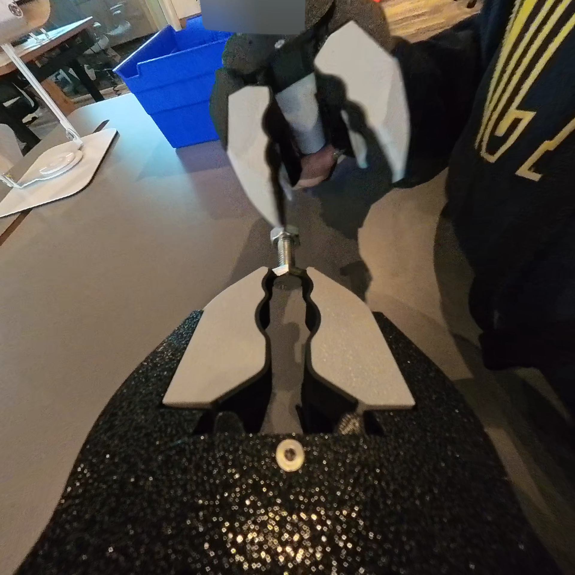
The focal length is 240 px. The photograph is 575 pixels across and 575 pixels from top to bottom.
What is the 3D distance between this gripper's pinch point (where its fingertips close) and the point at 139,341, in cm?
14.2

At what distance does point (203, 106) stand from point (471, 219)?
349mm

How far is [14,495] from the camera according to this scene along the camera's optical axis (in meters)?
0.15

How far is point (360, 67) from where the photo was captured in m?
0.11

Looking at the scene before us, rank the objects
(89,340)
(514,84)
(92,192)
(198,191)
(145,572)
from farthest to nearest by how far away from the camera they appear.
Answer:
1. (92,192)
2. (198,191)
3. (89,340)
4. (514,84)
5. (145,572)

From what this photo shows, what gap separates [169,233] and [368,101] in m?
0.23

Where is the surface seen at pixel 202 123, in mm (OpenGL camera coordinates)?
(-121, 233, -344)

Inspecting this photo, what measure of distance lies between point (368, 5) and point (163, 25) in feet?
22.36

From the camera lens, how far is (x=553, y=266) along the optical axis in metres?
0.09

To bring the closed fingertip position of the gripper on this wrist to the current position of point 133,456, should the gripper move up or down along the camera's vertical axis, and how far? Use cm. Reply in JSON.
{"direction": "down", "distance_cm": 4.6}

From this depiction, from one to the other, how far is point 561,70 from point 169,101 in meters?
0.38

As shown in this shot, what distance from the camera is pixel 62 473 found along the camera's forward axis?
15.3cm

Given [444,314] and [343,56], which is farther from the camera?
[444,314]

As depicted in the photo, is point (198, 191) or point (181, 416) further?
point (198, 191)

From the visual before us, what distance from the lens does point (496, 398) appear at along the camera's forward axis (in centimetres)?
12.8

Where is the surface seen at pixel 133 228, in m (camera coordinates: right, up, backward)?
(-0.183, 0.071, -0.286)

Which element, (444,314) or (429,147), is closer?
(444,314)

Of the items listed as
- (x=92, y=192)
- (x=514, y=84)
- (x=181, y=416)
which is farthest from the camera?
(x=92, y=192)

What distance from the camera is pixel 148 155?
0.39 m

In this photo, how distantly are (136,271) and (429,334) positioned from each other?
263mm

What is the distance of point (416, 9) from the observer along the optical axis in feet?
8.88

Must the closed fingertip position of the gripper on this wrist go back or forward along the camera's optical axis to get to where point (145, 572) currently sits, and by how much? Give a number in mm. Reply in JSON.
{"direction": "back", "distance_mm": 107}

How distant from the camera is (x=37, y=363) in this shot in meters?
0.20

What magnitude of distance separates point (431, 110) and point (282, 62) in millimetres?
134

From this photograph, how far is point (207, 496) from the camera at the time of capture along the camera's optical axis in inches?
1.73

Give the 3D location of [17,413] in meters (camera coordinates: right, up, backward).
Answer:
(-0.205, -0.095, -0.183)

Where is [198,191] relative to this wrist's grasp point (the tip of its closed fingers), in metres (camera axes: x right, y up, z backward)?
(-0.111, 0.110, -0.157)
